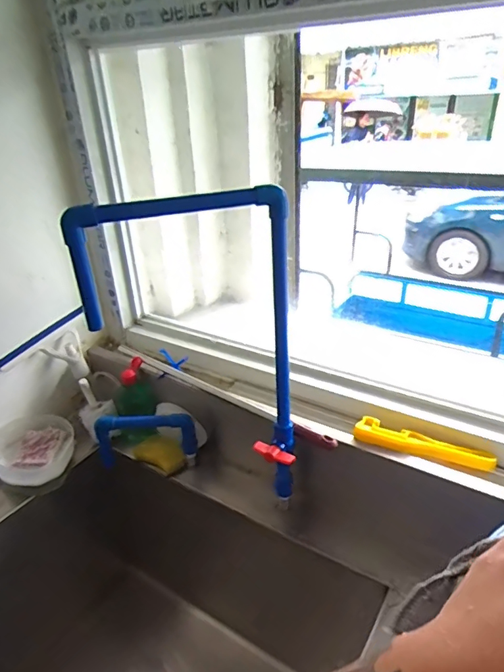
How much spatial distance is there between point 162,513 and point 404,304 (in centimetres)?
195.8

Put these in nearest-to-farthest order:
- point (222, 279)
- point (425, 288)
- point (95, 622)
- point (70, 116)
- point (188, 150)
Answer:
1. point (70, 116)
2. point (95, 622)
3. point (188, 150)
4. point (222, 279)
5. point (425, 288)

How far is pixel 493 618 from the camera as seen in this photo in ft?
0.790

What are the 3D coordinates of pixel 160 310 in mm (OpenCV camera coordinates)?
(-221, -61, 1148)

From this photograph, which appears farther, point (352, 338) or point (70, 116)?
point (352, 338)

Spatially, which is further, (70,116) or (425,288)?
(425,288)

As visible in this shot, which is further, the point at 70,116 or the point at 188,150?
the point at 188,150

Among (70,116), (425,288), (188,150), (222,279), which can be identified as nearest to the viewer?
(70,116)

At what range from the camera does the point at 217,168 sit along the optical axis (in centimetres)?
110.3

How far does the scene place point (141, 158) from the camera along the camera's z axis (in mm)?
998

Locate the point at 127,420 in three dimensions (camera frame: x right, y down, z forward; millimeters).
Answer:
(-220, 150, 842)

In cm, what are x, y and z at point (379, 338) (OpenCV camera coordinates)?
(35.2, 0.8, 130.3)

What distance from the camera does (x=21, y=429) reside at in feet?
2.925

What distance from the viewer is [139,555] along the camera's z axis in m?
1.032

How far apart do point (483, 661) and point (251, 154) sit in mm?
1043

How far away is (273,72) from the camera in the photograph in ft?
3.474

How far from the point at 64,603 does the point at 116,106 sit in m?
0.985

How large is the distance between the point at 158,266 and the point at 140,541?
0.607 meters

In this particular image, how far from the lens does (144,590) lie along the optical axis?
3.370ft

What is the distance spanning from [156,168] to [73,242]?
0.588 meters

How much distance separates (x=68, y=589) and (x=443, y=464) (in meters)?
0.783

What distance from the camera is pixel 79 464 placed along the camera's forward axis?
3.038ft

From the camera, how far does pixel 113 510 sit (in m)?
0.997
